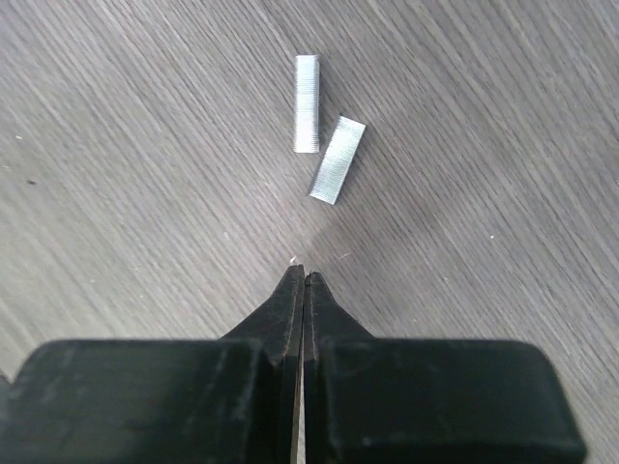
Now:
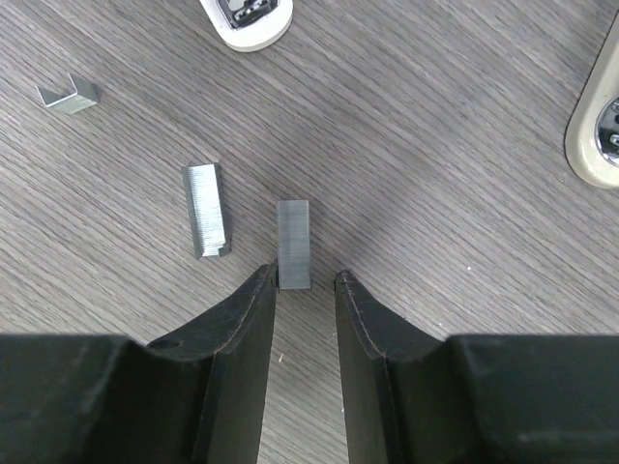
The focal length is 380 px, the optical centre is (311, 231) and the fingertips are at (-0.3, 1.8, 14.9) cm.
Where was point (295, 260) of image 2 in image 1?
[335, 175]
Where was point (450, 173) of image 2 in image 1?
[508, 140]
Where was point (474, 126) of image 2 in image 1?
[550, 100]
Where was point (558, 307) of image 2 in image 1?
[564, 303]
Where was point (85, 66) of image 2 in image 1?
out of view
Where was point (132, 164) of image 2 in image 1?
[217, 41]
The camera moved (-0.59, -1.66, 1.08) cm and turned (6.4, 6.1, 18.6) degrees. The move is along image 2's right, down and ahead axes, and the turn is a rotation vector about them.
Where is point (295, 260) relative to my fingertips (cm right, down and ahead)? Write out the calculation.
Same point in image 1: (335, 175)
Lens distortion: small
Without the rotation = (335, 175) rotated by (-6.4, -6.1, -18.6) degrees = (283, 219)
Disparity in y = 219 - 260 = -41 px
Pixels from centre = 219 - 231 = -12 px
Depth = (focal length × move down - pixels from centre × move ahead) / disparity = (380 × (-1.66) - (-12) × 1.08) / (-41) = (-630.8 - (-12.96)) / (-41) = -617.84 / (-41) = 15.1 cm
Right of the camera = (x - centre x) × depth / focal length = (295 - 311) × 15.1 / 380 = -0.6 cm
Down from the camera = (y - centre y) × depth / focal length = (260 - 231) × 15.1 / 380 = 1.2 cm
Offset = (right, down, depth) - fingertips = (-0.6, 1.2, 15.1) - (-0.3, 1.8, 14.9) = (-0.3, -0.6, 0.2) cm
Between the fingers? maybe
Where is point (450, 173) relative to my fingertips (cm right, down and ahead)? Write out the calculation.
Same point in image 1: (508, 140)
Lens distortion: small
Without the rotation = (508, 140) rotated by (-6.4, -6.1, -18.6) degrees = (426, 139)
Disparity in y = 139 - 173 = -34 px
Pixels from centre = 139 - 231 = -92 px
Depth = (focal length × move down - pixels from centre × move ahead) / disparity = (380 × (-1.66) - (-92) × 1.08) / (-34) = (-630.8 - (-99.36)) / (-34) = -531.44 / (-34) = 15.6 cm
Right of the camera = (x - centre x) × depth / focal length = (450 - 311) × 15.6 / 380 = 5.7 cm
Down from the camera = (y - centre y) × depth / focal length = (173 - 231) × 15.6 / 380 = -2.4 cm
Offset = (right, down, depth) - fingertips = (5.7, -2.4, 15.6) - (-0.3, 1.8, 14.9) = (6.0, -4.2, 0.7) cm
Between the fingers? no
